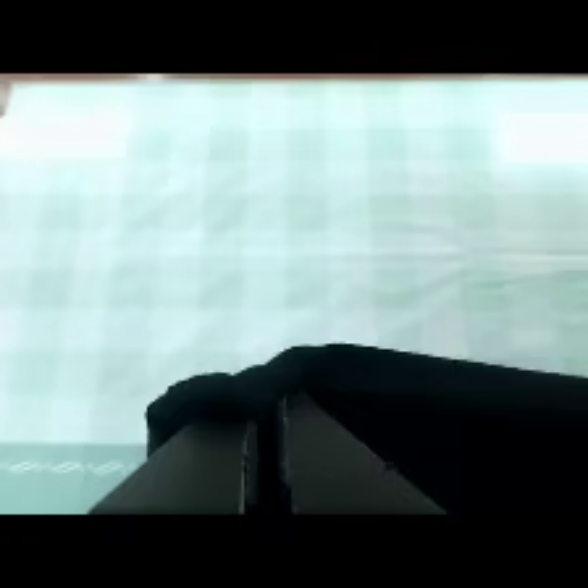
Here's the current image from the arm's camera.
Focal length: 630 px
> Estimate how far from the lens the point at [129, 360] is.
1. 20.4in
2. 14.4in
1.
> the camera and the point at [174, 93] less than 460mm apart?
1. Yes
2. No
2.
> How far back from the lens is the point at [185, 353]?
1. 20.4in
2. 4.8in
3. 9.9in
1.
